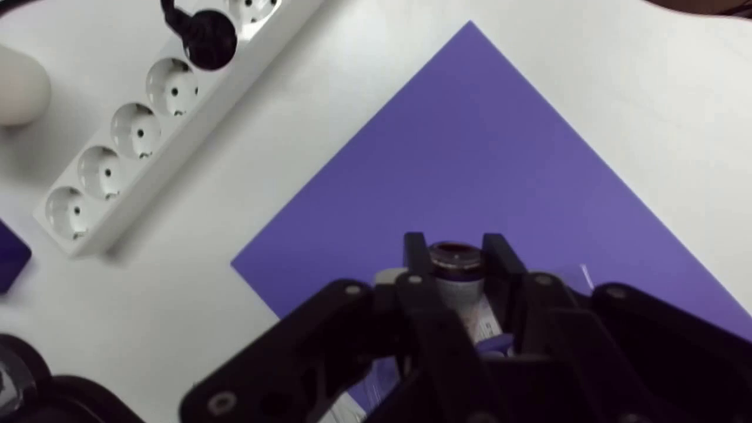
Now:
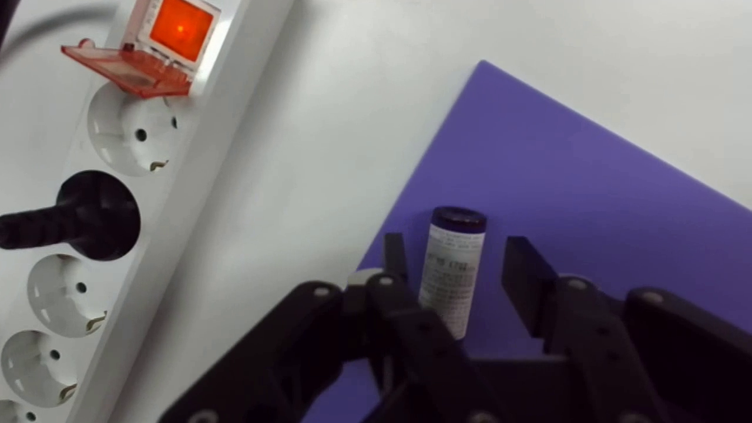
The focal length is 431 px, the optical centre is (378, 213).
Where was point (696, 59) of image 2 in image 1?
[593, 59]
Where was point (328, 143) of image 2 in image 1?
[361, 47]
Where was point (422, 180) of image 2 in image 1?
[412, 87]
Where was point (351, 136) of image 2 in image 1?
[377, 47]
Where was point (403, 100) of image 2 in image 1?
[416, 33]
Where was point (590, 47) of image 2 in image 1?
[535, 33]
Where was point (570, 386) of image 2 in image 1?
on the gripper
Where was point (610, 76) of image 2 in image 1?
[542, 55]
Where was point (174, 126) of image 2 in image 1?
[273, 0]
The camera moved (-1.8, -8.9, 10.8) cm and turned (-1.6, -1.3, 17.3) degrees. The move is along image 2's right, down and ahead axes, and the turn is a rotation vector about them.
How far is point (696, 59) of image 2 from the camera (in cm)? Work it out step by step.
In image 1: (593, 59)
Lens distortion: small
Without the rotation = (593, 59) rotated by (1.6, 1.3, -17.3) degrees = (549, -16)
Disparity in x = 549 − 696 = -147 px
Pixels from centre = 549 − 378 = 171 px
Depth = (focal length × move right − pixels from centre × move ahead) ÷ disparity = (431 × (-1.8) − 171 × 10.8) ÷ (-147) = (-775.8 − 1846.8) ÷ (-147) = -2622.6 ÷ (-147) = 17.8 cm
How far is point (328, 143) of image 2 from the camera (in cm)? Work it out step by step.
In image 1: (361, 47)
Lens distortion: small
Without the rotation = (361, 47) rotated by (1.6, 1.3, -17.3) degrees = (320, 45)
Disparity in y = 45 − 143 = -98 px
Pixels from centre = 45 − 213 = -168 px
Depth = (focal length × move down − pixels from centre × move ahead) ÷ disparity = (431 × (-8.9) − (-168) × 10.8) ÷ (-98) = (-3835.9 − (-1814.4)) ÷ (-98) = -2021.5 ÷ (-98) = 20.6 cm
